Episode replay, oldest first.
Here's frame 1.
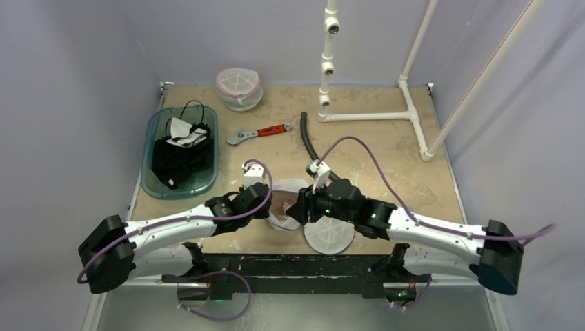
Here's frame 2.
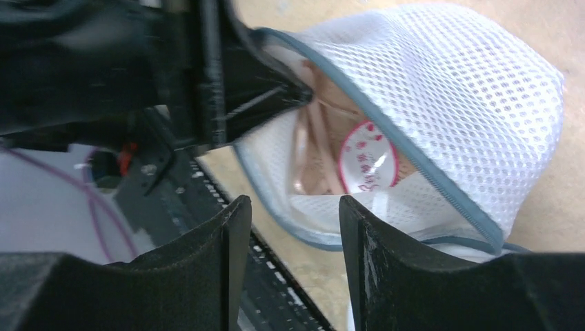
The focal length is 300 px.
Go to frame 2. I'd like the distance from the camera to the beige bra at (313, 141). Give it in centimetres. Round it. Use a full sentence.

Looking through the camera, the beige bra at (313, 141) is about 22 cm away.

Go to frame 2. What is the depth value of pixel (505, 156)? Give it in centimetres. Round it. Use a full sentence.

The camera is separated from pixel (505, 156) by 13 cm.

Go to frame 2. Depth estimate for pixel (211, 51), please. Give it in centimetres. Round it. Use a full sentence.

Looking through the camera, pixel (211, 51) is about 13 cm away.

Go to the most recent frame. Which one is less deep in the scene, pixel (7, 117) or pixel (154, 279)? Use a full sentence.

Out of pixel (7, 117) and pixel (154, 279), closest to the camera is pixel (154, 279).

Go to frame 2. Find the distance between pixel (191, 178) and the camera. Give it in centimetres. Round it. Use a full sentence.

The distance between the lens and pixel (191, 178) is 34 cm.

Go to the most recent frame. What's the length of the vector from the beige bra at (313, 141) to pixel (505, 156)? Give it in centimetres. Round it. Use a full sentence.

The straight-line distance between the beige bra at (313, 141) and pixel (505, 156) is 12 cm.

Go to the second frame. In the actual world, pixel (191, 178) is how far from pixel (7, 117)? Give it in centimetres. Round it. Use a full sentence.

Between pixel (191, 178) and pixel (7, 117), the distance is 22 cm.

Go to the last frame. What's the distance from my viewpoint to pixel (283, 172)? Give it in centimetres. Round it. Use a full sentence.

Relative to the camera, pixel (283, 172) sits at a depth of 19 cm.

